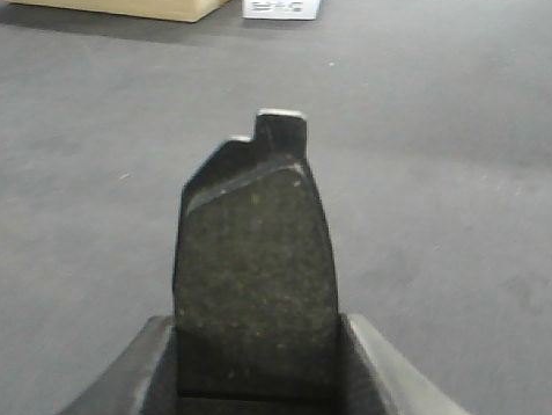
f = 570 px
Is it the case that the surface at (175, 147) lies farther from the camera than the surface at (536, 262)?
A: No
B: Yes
B
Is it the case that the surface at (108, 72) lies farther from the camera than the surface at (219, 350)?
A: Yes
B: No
A
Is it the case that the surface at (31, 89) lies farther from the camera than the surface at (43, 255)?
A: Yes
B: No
A
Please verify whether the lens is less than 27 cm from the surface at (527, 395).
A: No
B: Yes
A
